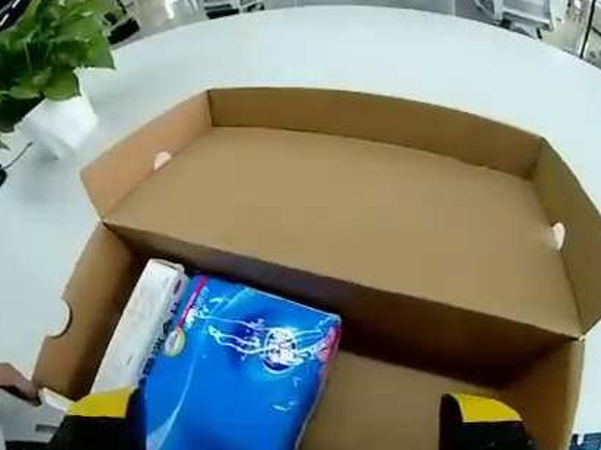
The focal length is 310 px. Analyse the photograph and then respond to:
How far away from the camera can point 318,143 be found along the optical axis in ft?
0.766

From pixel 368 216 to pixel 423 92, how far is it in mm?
265

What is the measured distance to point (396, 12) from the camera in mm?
532

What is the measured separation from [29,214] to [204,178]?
42.1cm

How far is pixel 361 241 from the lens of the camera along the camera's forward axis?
0.502 ft

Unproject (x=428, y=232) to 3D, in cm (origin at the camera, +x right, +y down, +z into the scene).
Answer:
(6.9, 0.3, 15.7)

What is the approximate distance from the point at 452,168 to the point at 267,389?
0.632ft

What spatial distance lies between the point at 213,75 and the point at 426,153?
0.387m

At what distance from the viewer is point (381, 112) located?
223 millimetres

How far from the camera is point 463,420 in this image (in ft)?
0.238

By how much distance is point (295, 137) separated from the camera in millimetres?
243

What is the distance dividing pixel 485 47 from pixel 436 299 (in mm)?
543

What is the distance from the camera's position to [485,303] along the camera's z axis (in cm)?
12.1

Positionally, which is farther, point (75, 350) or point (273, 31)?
point (273, 31)

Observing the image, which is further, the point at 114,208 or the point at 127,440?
the point at 114,208

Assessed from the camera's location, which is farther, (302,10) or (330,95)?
(302,10)

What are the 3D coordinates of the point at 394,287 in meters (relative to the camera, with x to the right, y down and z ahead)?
(0.042, 0.027, 0.131)

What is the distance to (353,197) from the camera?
0.181 m

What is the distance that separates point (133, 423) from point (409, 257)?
13.7 cm

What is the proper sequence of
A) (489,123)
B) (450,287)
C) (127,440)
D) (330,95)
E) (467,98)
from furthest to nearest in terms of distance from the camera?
(467,98)
(330,95)
(489,123)
(450,287)
(127,440)

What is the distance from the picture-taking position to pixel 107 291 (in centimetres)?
18.4

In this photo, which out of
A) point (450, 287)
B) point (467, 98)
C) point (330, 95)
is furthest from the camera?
point (467, 98)

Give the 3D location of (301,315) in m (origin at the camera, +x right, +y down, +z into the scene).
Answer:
(0.001, 0.047, 0.157)
